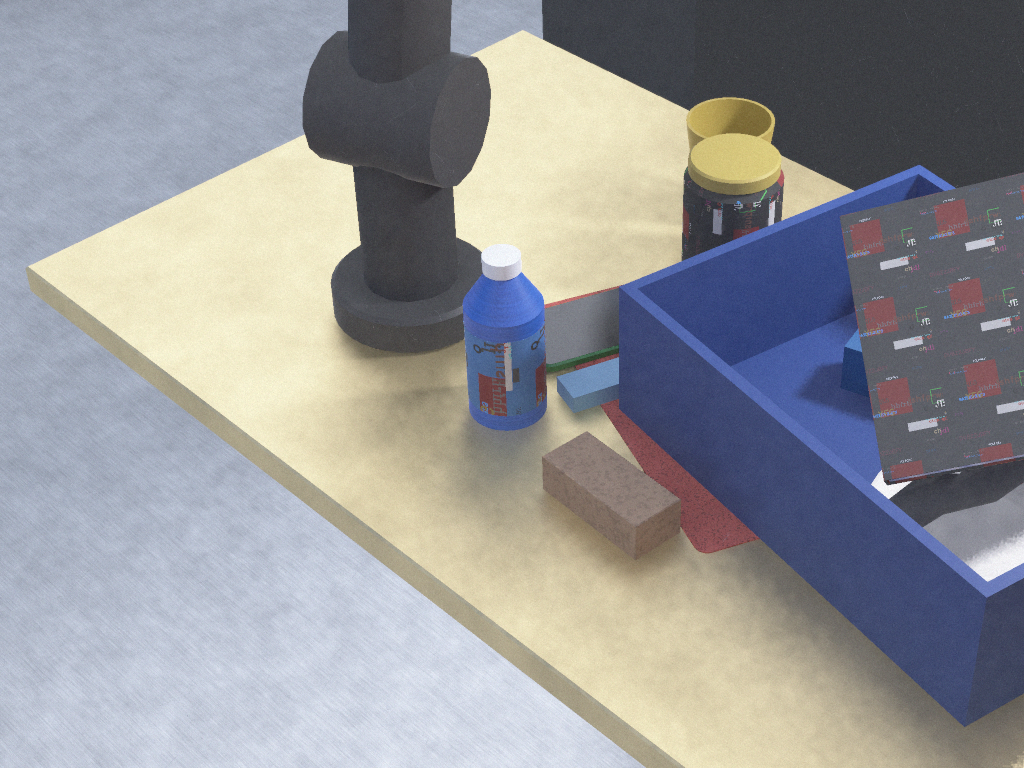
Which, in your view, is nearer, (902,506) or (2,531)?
(902,506)

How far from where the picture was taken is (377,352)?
1592 mm

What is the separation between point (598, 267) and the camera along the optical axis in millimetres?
1677

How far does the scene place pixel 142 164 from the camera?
11.882 feet

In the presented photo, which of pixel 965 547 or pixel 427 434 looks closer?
pixel 965 547

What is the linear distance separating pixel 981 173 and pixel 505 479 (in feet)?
2.637

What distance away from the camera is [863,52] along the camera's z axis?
2.063 meters

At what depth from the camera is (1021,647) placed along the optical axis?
4.060 feet

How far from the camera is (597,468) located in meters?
1.416

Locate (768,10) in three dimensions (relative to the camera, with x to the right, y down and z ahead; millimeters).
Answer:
(289, -420, 2142)

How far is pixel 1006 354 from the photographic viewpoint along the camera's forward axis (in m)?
1.318

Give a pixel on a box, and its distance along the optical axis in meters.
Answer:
(611, 495), 1.392 meters

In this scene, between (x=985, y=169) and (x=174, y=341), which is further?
(x=985, y=169)

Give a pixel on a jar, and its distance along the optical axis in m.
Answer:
[729,191], 1.574 m

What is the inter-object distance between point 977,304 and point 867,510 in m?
0.184

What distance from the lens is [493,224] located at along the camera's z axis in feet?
5.694

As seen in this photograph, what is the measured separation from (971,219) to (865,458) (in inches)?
8.30

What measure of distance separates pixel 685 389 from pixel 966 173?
0.747 metres

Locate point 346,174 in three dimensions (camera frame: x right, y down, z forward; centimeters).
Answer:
(-15.7, -19.9, 181.0)
